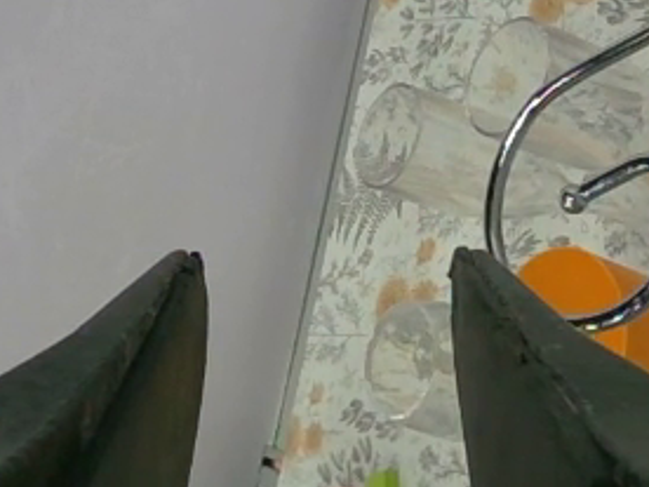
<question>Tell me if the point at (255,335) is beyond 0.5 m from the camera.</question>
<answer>Yes.</answer>
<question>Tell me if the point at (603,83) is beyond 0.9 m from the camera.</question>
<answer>No.</answer>
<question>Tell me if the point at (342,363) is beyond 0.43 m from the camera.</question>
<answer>Yes.</answer>
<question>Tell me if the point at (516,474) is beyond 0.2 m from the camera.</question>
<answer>No.</answer>
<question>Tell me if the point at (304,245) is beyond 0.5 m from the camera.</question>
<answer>Yes.</answer>
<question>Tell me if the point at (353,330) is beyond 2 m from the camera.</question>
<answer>No.</answer>
